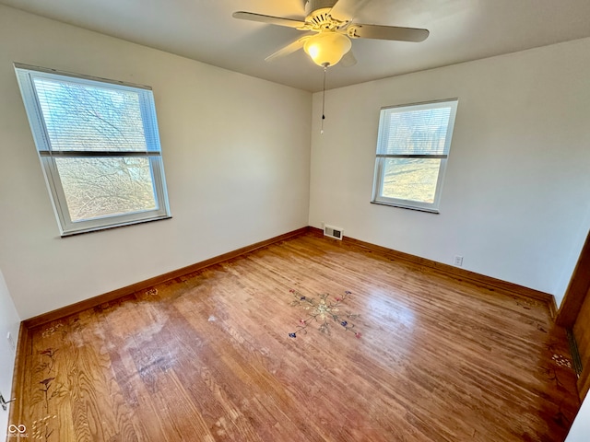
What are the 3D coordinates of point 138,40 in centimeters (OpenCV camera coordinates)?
(-138, -159, 207)

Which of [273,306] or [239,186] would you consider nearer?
[273,306]

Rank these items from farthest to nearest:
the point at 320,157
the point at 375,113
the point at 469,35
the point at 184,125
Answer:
the point at 320,157 → the point at 375,113 → the point at 184,125 → the point at 469,35

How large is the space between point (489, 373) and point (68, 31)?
400cm

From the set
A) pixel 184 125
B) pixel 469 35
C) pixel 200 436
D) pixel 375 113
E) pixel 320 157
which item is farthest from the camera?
pixel 320 157

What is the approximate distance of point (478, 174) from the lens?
2.58 metres

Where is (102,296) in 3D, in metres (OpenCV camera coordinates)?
(-1.87, 0.73, 2.28)

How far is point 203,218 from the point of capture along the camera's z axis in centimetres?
294

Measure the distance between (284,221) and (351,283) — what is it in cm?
170

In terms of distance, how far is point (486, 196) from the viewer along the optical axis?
2.57 metres

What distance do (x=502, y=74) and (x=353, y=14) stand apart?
1759 mm

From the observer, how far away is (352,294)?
2.53m

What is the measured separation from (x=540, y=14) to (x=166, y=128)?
3.14 m

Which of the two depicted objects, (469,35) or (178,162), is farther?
(178,162)

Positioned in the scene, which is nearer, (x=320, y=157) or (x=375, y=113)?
(x=375, y=113)

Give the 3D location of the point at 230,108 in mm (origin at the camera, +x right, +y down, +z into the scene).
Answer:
(-804, -1397, 2900)

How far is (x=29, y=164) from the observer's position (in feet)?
5.88

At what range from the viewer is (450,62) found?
246 cm

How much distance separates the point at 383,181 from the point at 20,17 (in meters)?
3.71

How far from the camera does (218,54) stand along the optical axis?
2.35m

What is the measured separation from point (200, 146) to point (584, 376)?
3677mm

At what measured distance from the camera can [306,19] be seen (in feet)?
4.49

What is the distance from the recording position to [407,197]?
318 centimetres
